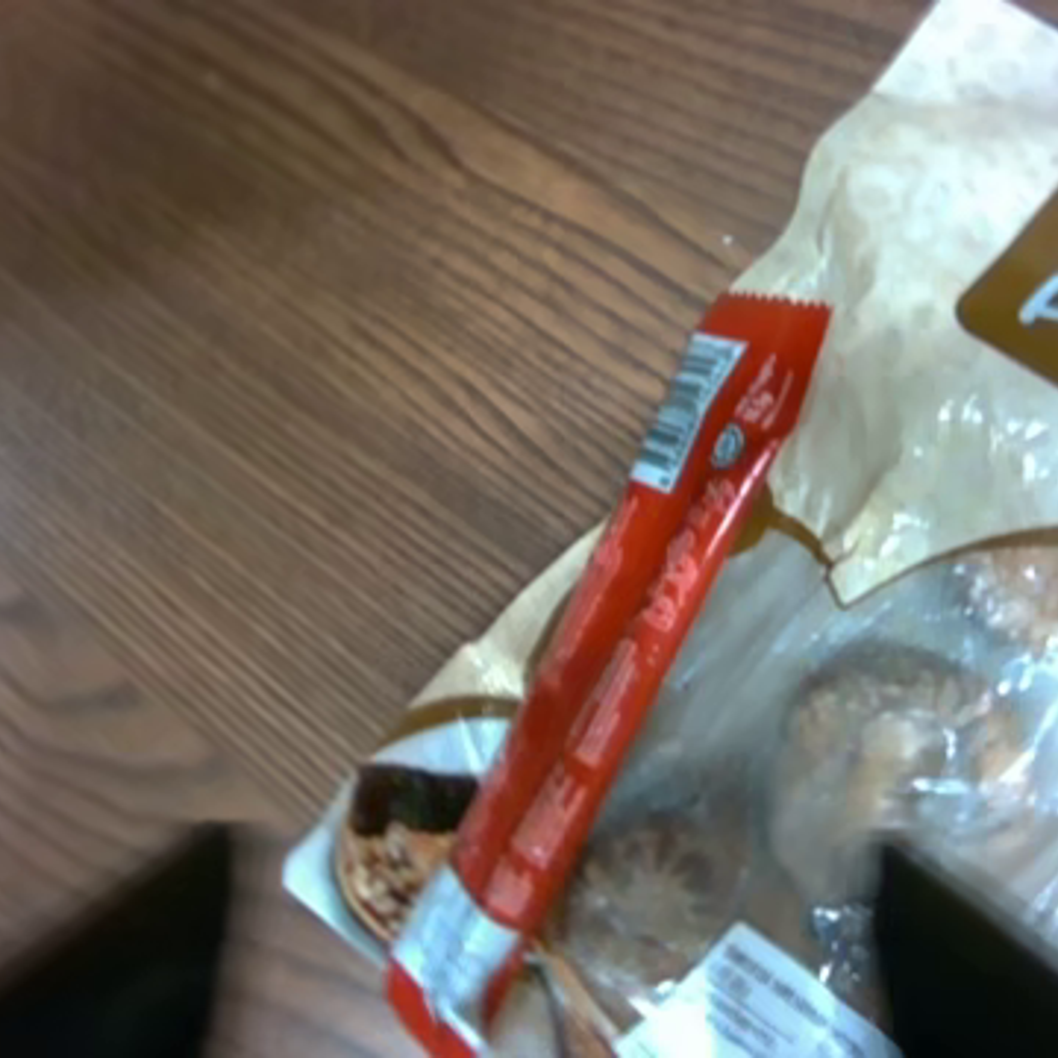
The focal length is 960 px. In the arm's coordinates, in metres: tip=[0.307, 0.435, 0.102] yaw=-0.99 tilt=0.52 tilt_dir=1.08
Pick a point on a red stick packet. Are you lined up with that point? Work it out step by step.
Red stick packet: at (736, 386)
Going straight down, the gripper lands at: (682, 719)
Gap right in the image ≈ 0.010 m
Gap up in the image ≈ 0.063 m
Image right, in the arm's axes = (cos(yaw), sin(yaw)) = (cos(-0.99), sin(-0.99)) = (0.549, -0.836)
Image up, in the arm's axes = (-sin(yaw), cos(yaw)) = (0.836, 0.549)
Move = gap right × image right + gap up × image up = 0.010 × (0.549, -0.836) + 0.063 × (0.836, 0.549) = (0.058, 0.026) m
Goal = tip + move = (0.307, 0.435) + (0.058, 0.026) = (0.365, 0.461) m
Distance to move = √(0.058² + 0.026²) = 0.064 m
Lined up (within 0.02 m)? 0.064 ≥ 0.02, so no
